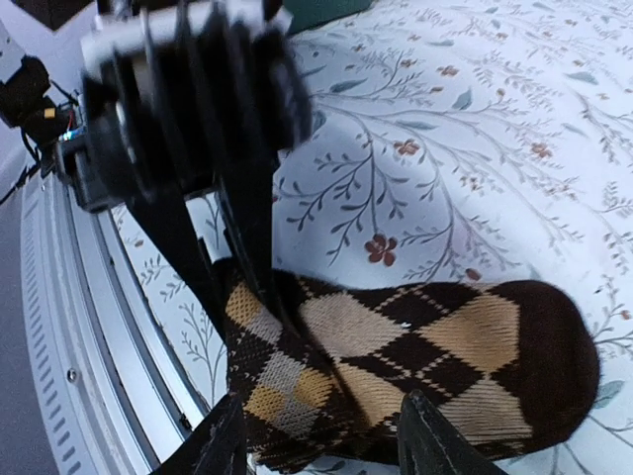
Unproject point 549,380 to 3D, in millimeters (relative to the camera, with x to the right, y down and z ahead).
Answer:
(88, 55, 99)

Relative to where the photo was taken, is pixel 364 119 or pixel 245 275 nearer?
pixel 245 275

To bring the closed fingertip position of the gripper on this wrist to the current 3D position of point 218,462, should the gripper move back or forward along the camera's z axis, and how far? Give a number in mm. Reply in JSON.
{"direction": "back", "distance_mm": 22}

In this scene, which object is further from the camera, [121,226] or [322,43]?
[322,43]

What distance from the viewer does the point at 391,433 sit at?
104 millimetres

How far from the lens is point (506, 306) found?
120 mm

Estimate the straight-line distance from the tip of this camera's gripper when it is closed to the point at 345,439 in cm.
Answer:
2.4

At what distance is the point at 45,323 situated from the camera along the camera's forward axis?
0.204 m

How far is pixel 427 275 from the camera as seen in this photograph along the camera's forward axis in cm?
15.6

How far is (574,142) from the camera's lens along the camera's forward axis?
170mm

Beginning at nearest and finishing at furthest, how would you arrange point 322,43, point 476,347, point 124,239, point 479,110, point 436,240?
point 476,347 → point 436,240 → point 479,110 → point 124,239 → point 322,43

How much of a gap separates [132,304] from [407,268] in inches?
6.68

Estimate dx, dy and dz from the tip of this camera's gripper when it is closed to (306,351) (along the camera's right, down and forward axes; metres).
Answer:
(-0.006, -0.009, 0.027)

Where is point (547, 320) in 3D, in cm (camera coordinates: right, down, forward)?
(9.1, 3.4, 10.9)

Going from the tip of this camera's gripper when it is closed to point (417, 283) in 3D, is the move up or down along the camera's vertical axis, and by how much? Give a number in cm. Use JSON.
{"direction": "up", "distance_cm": 3.1}

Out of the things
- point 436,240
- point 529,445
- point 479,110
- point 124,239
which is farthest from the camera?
point 124,239

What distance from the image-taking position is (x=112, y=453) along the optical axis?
14.0 centimetres

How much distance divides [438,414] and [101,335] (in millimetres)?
210

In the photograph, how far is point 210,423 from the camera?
74 millimetres

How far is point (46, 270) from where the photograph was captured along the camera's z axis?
9.32 inches

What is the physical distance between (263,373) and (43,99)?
0.484 metres

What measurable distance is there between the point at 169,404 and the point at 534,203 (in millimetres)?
227

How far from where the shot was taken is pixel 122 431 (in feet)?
0.483

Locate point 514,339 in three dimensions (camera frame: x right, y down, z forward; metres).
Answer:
(0.077, 0.041, 0.112)

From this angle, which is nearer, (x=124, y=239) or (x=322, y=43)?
(x=124, y=239)

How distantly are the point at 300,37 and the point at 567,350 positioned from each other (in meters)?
0.363

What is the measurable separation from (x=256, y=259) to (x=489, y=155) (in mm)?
150
